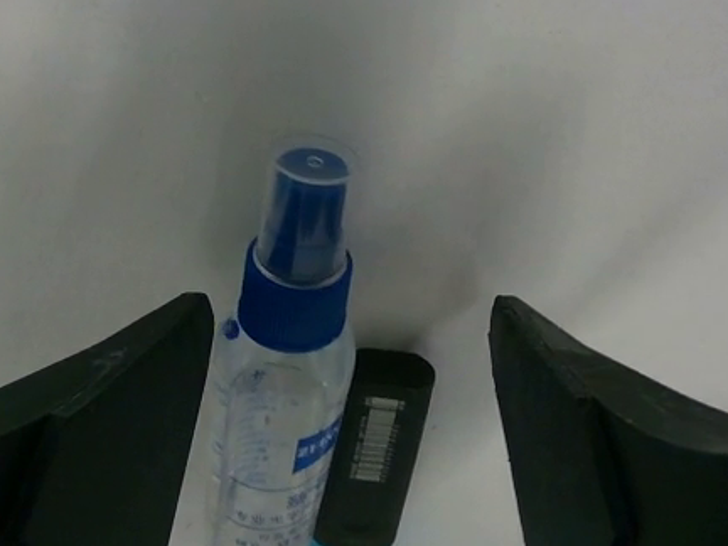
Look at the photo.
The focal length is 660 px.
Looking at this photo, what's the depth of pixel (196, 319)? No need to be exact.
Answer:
0.14 m.
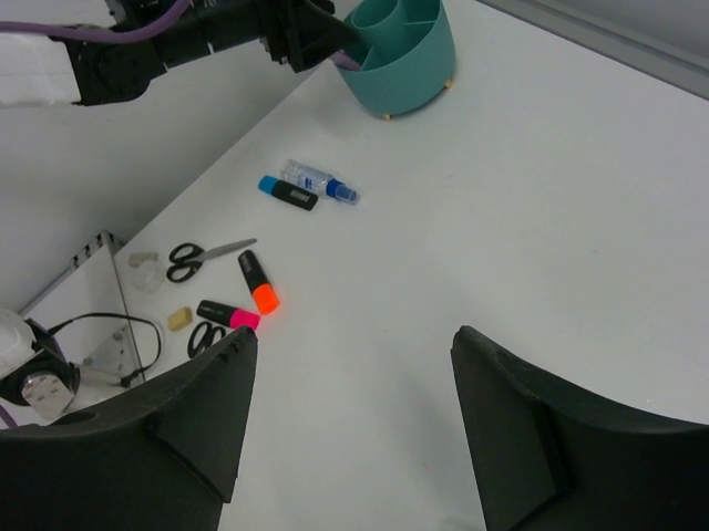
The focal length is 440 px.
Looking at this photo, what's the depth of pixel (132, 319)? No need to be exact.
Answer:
0.64 m.
